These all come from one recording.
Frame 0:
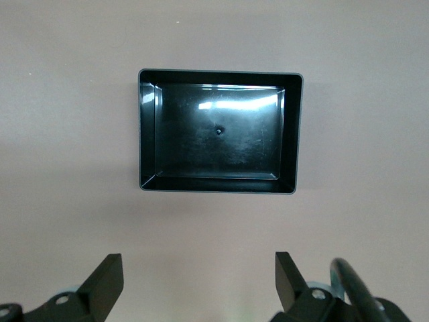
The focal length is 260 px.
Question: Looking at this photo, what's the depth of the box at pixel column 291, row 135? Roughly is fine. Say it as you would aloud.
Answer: Fifty-seven centimetres.

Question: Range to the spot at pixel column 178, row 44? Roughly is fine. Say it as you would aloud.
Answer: Fifty-nine centimetres.

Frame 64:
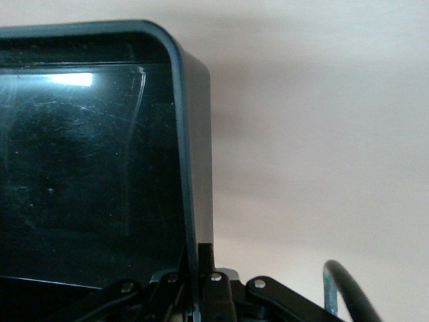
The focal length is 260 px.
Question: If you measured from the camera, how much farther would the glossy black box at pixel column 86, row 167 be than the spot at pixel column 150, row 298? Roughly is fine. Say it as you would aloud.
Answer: Eleven centimetres.

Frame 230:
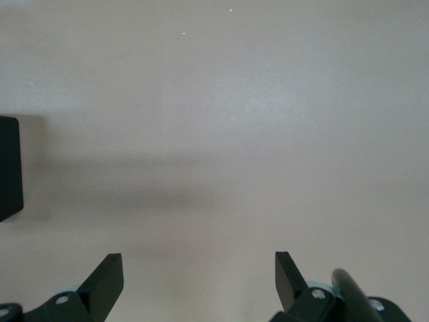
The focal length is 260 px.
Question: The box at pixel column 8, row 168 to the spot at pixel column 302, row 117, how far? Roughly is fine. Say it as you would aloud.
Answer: Sixty-seven centimetres.

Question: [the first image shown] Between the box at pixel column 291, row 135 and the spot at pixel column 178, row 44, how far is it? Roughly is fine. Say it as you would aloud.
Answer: Thirty-three centimetres.

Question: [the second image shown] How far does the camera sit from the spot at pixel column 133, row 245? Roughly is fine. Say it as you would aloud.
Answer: Twenty-three centimetres.

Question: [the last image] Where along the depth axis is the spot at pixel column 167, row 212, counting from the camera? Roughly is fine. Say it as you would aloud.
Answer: Sixty-three centimetres.

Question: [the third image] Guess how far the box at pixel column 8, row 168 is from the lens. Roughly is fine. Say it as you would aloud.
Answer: Fifty-six centimetres.

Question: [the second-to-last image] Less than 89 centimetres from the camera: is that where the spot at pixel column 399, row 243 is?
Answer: Yes.

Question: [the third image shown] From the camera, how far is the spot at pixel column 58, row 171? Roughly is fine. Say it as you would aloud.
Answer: Sixty-two centimetres.

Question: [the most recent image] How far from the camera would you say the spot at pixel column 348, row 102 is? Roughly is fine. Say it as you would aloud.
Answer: Fifty-nine centimetres.

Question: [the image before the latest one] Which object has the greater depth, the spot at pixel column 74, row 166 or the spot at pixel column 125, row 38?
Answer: The spot at pixel column 74, row 166.

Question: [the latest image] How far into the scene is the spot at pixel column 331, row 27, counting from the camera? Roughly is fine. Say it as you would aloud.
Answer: Fifty-seven centimetres.

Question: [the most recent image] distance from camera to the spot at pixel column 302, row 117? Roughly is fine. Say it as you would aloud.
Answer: Sixty centimetres.

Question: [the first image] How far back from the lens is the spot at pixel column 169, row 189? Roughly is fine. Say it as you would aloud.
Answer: Fifty-six centimetres.

